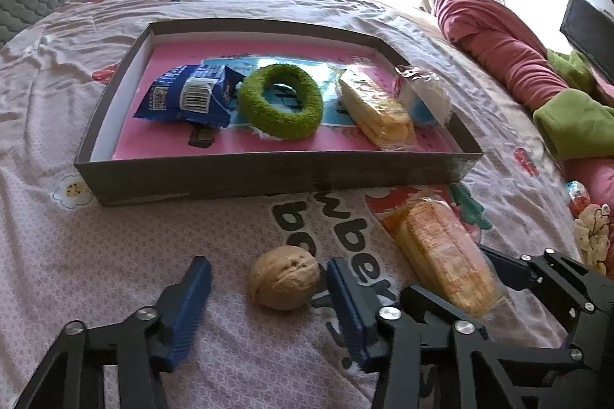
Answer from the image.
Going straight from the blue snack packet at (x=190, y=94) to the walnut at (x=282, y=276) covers 13 centimeters.
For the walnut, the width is 3 centimeters.
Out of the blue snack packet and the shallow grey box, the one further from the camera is the blue snack packet.
